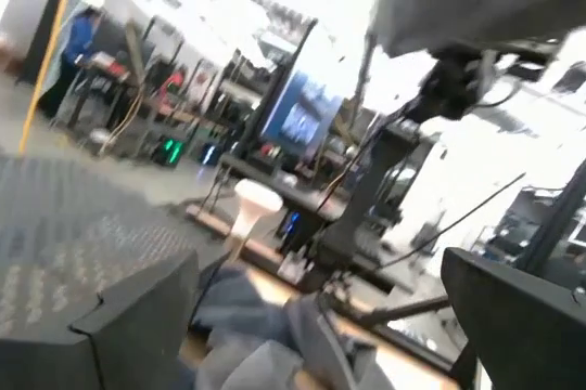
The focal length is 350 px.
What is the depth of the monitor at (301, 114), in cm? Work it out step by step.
Real span ≈ 43.7 cm
Opposite edges: (284, 149), (333, 51)
Span in the image = √((333 − 284)² + (149 − 51)²) = 110 px
Distance from the camera = focal length × real span / span in the image = 350 × 43.7 / 110 = 139.0 cm
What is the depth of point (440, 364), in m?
0.76
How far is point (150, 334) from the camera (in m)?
0.08
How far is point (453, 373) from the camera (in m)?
0.75
